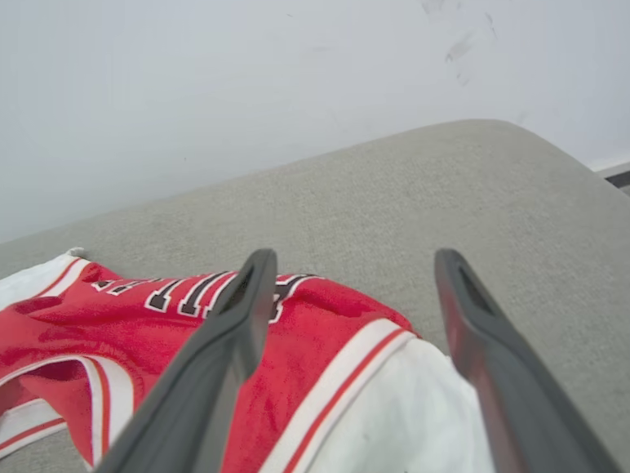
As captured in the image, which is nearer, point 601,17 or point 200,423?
point 200,423

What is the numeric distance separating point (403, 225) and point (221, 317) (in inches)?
9.85

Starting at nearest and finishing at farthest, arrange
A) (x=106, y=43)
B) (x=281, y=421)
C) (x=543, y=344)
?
1. (x=281, y=421)
2. (x=543, y=344)
3. (x=106, y=43)

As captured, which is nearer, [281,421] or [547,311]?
[281,421]

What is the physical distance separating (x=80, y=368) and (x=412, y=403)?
7.22 inches

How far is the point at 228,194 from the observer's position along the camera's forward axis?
16.89 inches

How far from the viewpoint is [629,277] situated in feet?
0.778

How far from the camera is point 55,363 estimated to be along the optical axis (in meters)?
0.236

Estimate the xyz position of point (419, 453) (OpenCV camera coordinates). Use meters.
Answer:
(0.048, 0.101, 0.181)

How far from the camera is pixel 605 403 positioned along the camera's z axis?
185mm

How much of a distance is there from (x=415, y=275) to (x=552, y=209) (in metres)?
0.131

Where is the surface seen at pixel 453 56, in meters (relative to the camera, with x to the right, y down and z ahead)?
(0.210, -0.274, 0.589)

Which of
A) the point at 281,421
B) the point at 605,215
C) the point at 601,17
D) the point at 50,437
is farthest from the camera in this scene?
the point at 601,17

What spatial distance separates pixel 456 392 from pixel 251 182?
1.049 feet

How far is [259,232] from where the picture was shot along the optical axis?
35.2cm

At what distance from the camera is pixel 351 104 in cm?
61.2

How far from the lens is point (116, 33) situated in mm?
516

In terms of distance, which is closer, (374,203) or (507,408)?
(507,408)

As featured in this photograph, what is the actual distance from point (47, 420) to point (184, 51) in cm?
46.0

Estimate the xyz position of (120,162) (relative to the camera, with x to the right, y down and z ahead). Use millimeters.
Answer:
(-288, -111, 614)

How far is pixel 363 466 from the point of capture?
17.3cm

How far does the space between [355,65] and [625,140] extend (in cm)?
57.2

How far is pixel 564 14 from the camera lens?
572 millimetres
